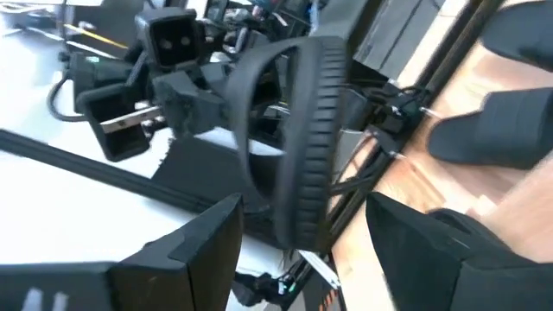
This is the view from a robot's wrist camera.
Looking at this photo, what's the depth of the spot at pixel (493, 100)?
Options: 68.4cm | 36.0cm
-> 36.0cm
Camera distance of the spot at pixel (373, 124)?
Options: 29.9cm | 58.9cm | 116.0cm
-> 58.9cm
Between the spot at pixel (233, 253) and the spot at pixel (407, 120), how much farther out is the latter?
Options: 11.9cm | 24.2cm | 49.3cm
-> 49.3cm
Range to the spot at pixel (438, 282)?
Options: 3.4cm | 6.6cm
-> 6.6cm
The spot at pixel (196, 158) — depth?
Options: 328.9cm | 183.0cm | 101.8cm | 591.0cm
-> 328.9cm
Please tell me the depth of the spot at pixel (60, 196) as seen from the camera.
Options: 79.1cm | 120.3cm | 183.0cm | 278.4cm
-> 278.4cm
